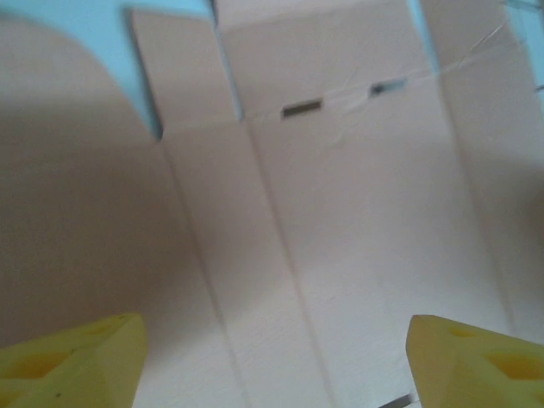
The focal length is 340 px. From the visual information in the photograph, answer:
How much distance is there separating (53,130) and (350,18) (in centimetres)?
17.6

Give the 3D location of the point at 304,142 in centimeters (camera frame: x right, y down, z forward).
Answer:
(1.6, -3.0, 16.9)

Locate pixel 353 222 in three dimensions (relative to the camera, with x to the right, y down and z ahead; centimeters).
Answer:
(4.3, 1.0, 18.0)

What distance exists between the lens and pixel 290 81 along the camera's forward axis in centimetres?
16.9

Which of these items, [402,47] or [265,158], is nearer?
[265,158]

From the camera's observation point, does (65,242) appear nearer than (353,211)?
Yes

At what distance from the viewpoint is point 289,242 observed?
0.154 meters

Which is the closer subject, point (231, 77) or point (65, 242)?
point (65, 242)

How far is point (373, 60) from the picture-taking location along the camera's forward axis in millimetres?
212

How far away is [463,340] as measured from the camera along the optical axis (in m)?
0.074

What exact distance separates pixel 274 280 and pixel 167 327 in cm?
4.8

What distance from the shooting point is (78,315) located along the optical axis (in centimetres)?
10.4

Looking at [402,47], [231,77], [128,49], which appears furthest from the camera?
[402,47]

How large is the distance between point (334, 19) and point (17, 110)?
166 mm

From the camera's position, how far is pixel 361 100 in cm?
19.9

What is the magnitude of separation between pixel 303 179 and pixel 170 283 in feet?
0.257

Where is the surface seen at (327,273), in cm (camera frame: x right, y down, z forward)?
(2.7, 3.3, 16.4)

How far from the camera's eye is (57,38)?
0.368 feet

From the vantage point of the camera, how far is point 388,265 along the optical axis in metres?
0.191

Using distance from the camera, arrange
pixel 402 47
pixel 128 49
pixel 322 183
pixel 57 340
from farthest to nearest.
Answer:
pixel 402 47
pixel 322 183
pixel 128 49
pixel 57 340

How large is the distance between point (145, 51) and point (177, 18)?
2.2 cm

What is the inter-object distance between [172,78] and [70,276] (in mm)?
81

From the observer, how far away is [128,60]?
0.125 meters
